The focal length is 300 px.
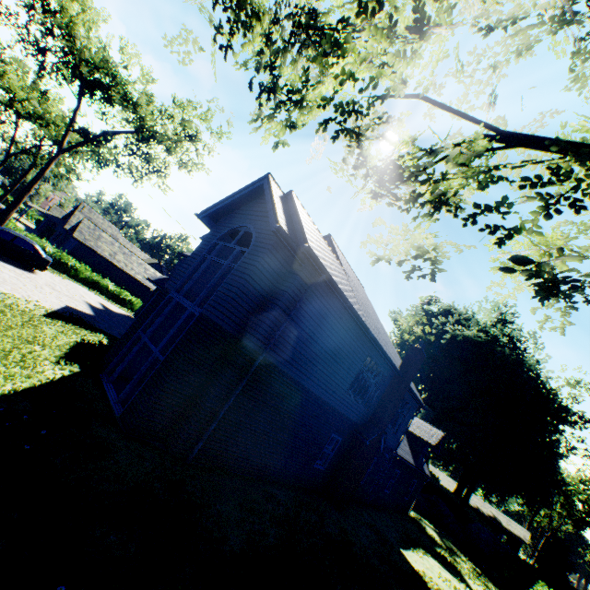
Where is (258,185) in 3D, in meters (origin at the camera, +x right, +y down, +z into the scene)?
(-1.31, -3.94, 10.64)

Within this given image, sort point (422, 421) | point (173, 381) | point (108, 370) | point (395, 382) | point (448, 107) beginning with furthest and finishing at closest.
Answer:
point (422, 421), point (395, 382), point (108, 370), point (173, 381), point (448, 107)

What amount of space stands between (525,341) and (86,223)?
62.3 m

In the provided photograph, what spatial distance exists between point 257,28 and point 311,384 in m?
10.1

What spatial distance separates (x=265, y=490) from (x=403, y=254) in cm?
899

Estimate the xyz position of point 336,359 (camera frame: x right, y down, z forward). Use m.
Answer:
(1.64, 2.57, 11.82)

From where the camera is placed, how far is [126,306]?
1297 inches

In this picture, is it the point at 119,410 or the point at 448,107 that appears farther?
the point at 119,410

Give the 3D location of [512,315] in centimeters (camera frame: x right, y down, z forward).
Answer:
(3181, 304, 4322)

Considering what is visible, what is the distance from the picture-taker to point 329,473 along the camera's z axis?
1392cm

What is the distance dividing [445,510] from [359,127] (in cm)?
4040

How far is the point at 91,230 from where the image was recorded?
33.2 meters

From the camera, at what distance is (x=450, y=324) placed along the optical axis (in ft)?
155

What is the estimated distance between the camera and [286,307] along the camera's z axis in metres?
9.28

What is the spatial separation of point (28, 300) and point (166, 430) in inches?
393

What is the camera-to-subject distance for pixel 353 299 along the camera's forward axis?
40.9 feet

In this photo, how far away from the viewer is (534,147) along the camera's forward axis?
2684mm

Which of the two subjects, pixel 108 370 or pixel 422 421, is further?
pixel 422 421

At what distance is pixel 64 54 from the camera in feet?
66.9

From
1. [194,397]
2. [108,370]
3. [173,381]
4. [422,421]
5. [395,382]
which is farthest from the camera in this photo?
[422,421]

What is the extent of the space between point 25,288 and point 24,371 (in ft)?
29.4

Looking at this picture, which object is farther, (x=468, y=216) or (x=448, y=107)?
(x=448, y=107)

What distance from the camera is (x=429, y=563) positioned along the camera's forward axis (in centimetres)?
1510
